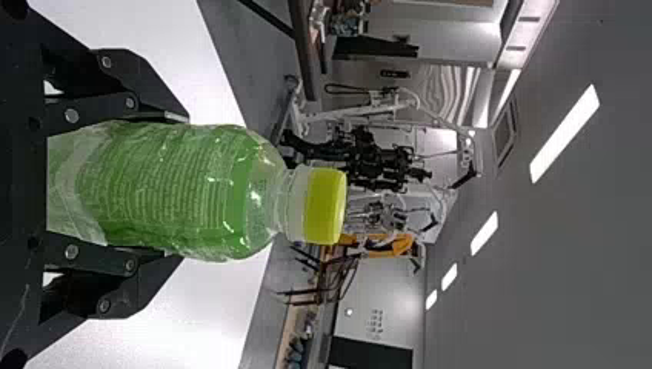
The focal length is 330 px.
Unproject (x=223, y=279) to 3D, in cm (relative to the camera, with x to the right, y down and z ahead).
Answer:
(-12.3, 11.5, 39.9)

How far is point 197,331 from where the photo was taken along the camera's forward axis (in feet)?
1.130

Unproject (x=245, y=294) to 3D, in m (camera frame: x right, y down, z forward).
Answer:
(-0.115, 0.158, 0.472)

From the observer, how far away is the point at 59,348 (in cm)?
18.9

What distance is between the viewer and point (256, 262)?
51.0 centimetres

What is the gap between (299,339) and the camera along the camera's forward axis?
469.7cm

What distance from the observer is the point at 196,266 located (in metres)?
0.330

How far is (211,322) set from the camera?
37.5 centimetres

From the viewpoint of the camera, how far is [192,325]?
1.094 feet

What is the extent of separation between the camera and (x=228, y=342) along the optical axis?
42.6 centimetres
